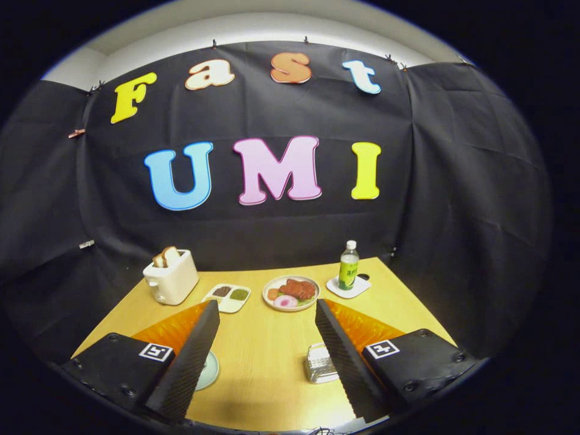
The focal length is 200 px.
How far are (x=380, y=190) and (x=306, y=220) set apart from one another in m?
0.38

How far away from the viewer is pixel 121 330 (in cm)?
37.3

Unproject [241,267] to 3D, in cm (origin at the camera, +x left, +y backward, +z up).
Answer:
(22.0, -87.1, -26.5)

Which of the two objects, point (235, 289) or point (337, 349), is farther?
point (235, 289)

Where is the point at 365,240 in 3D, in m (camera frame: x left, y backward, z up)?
(-0.365, -0.904, -0.124)

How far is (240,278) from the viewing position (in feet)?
2.65

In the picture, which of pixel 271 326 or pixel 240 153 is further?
pixel 240 153

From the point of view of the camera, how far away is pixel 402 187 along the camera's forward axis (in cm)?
84.7

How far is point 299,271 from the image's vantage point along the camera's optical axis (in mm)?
859

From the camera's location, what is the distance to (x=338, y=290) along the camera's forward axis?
65.1cm

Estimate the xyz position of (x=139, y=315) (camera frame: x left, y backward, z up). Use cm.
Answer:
(54.5, -48.5, -41.7)

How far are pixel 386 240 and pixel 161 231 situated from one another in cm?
110.2

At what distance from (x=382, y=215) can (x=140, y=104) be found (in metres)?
1.31

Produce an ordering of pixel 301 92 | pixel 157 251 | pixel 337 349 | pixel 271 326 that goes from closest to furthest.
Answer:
pixel 337 349
pixel 271 326
pixel 301 92
pixel 157 251

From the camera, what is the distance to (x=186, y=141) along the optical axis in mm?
673

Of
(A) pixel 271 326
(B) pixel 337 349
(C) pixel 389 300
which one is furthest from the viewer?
(C) pixel 389 300

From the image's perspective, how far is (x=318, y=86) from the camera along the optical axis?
0.67 metres

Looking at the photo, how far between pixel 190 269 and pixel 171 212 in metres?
0.30

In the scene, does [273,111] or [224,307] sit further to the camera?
[273,111]

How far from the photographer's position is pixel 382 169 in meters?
0.81

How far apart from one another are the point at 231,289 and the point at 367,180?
769 millimetres

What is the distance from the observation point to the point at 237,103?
2.145 feet

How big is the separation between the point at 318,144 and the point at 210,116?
17.88 inches
